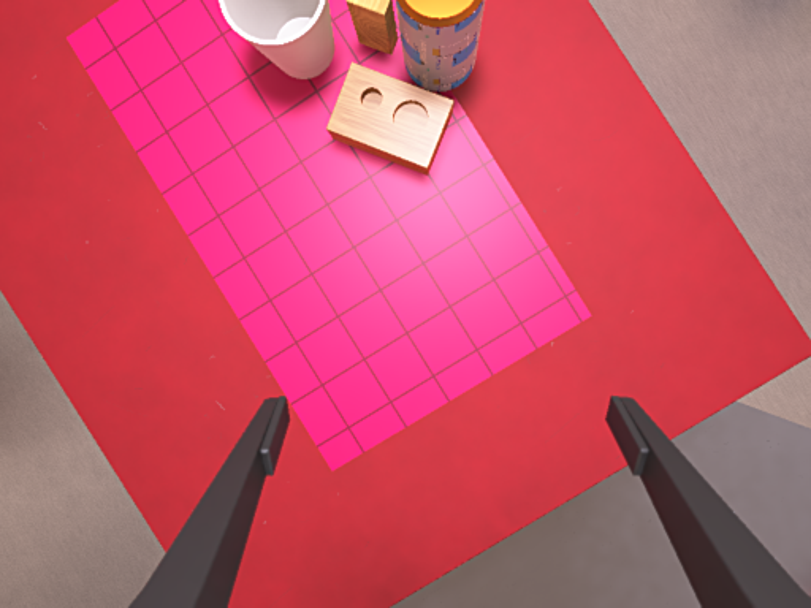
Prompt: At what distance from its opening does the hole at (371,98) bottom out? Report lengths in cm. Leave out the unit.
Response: 1.2

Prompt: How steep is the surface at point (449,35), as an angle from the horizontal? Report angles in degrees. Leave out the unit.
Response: 90

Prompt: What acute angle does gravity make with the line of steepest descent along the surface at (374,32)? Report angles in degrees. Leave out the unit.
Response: 0

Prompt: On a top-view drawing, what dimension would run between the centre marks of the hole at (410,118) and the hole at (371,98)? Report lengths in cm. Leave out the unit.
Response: 3.9

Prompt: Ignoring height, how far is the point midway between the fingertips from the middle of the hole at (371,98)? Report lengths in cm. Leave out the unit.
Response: 21.1

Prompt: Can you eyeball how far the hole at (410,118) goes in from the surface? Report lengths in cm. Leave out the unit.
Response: 0.9

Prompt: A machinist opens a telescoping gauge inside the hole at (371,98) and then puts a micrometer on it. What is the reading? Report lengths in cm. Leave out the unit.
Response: 1.9

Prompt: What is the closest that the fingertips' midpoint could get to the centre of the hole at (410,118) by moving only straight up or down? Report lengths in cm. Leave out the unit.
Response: 18.6

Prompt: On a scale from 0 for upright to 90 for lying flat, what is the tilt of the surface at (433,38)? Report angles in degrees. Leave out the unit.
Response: 0

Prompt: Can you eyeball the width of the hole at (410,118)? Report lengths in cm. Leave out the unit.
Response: 3.1

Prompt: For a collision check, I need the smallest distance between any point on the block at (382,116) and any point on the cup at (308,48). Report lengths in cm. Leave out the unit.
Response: 2.4

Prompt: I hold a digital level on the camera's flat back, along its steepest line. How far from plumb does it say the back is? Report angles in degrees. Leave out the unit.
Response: 86

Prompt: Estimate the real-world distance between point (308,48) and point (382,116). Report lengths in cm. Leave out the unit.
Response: 8.0

